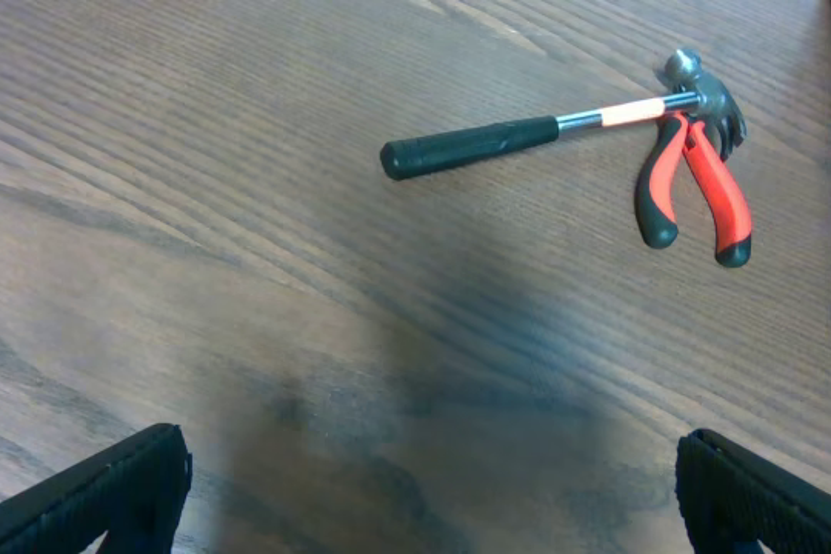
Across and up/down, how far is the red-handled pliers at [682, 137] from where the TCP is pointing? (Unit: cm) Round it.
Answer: right 12 cm and up 3 cm
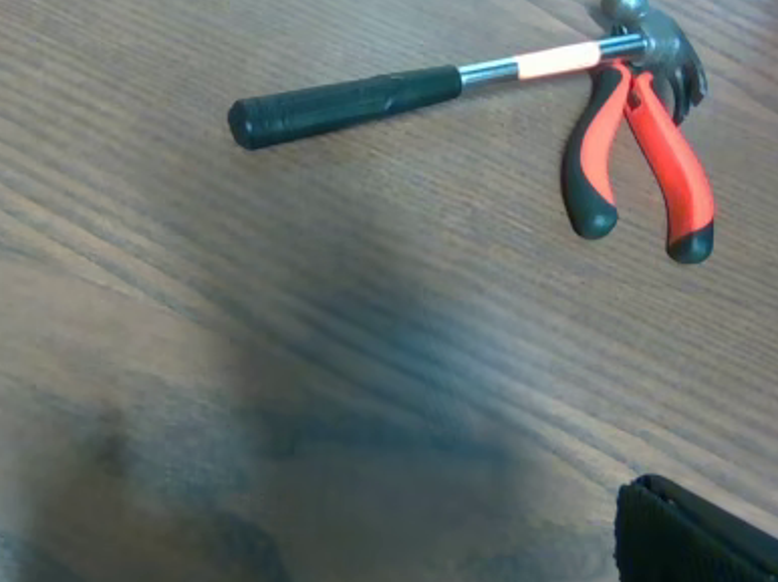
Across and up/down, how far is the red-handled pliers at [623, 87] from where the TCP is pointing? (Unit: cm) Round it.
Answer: right 12 cm and up 3 cm
